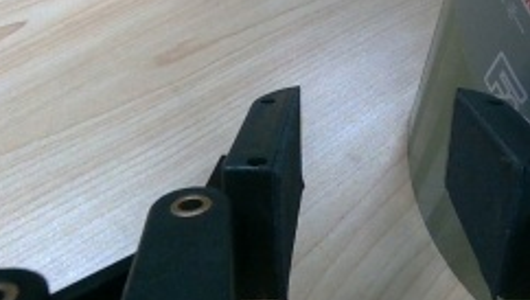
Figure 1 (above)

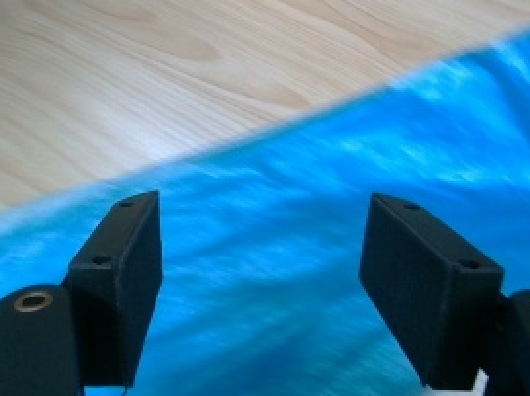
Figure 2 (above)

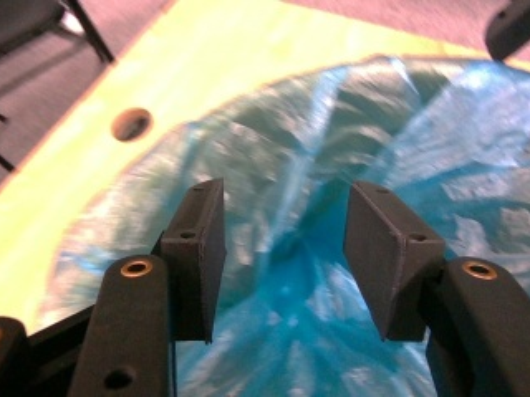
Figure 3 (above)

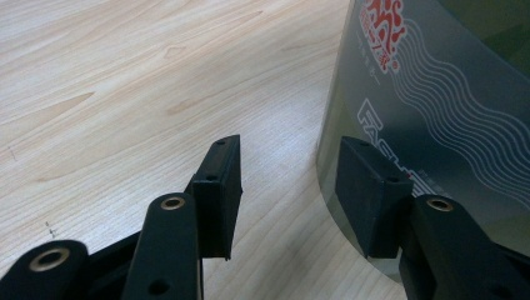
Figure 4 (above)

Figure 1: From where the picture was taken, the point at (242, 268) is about 3.3 inches away.
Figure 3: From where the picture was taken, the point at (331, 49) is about 16.7 inches away.
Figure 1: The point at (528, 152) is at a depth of 2.9 inches.
